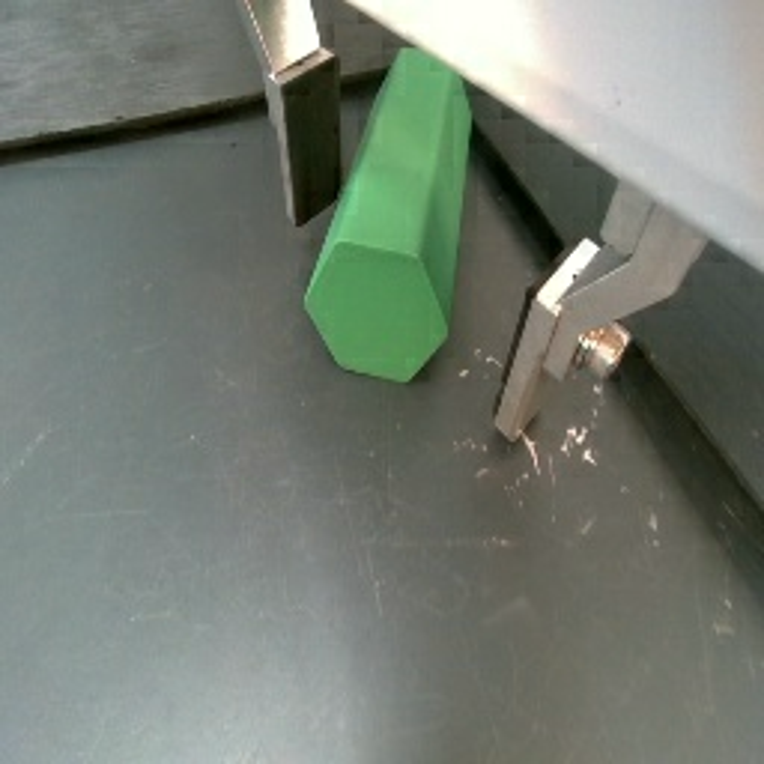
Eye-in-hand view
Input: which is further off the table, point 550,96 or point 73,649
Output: point 550,96
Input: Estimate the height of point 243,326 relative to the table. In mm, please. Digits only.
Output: 0
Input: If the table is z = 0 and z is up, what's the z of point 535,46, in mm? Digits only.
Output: 80
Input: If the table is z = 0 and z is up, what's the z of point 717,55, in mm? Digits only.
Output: 85
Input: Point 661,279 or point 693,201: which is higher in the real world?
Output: point 693,201
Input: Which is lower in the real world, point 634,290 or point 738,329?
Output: point 738,329
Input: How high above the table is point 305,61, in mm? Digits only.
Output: 50
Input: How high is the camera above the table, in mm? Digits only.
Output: 107
